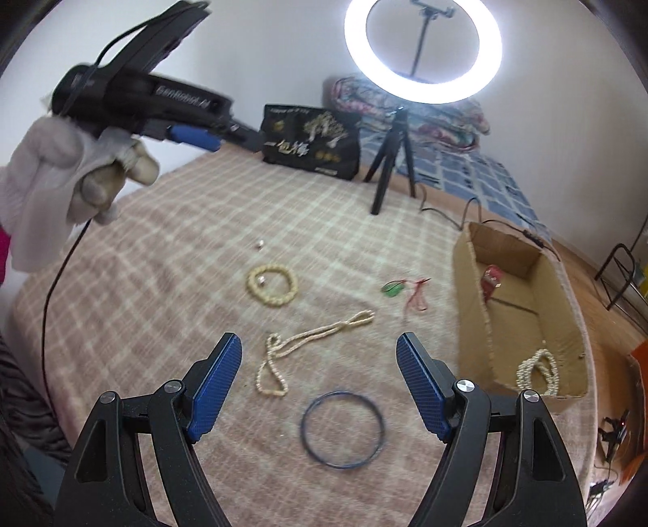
The camera sees the spot at pixel (176, 362) at a depth of 19.8 centimeters.
From the spot at pixel (135, 168) to the spot at pixel (271, 453) it is 23.3 centimeters.
The range from the camera to the spot at pixel (333, 291) is 27.6 centimeters.
